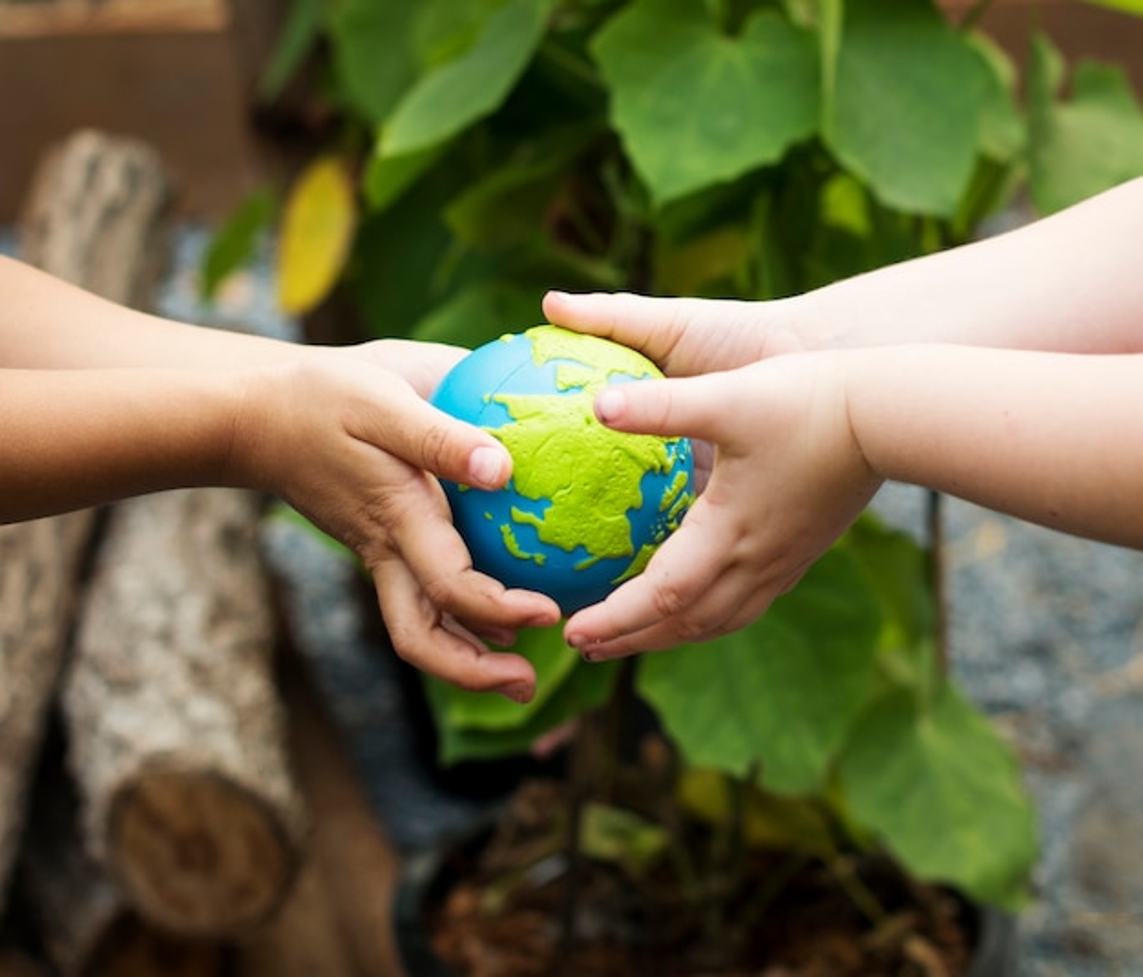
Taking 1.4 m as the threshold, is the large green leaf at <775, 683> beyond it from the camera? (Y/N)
N
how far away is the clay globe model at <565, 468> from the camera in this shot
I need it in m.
Maybe 0.642 m.
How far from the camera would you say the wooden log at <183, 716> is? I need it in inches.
Somewhere near 40.6 in.
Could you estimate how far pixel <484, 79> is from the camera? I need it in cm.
Around 79.9 cm.
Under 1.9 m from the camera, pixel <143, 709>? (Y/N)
Y
